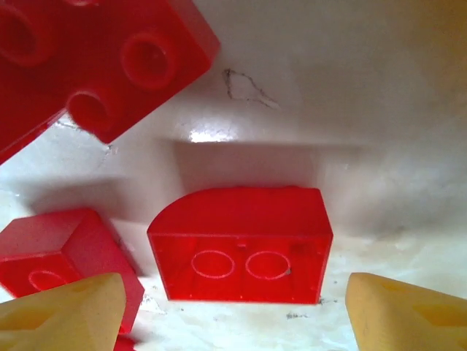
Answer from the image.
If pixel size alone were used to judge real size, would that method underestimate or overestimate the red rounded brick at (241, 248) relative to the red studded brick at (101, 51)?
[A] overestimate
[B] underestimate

B

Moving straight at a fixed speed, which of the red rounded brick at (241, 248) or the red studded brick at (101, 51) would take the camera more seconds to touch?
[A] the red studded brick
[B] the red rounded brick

B

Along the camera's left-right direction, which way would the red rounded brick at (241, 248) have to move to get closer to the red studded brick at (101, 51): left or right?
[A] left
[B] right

A

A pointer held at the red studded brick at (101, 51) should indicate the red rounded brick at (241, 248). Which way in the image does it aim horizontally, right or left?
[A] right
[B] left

A

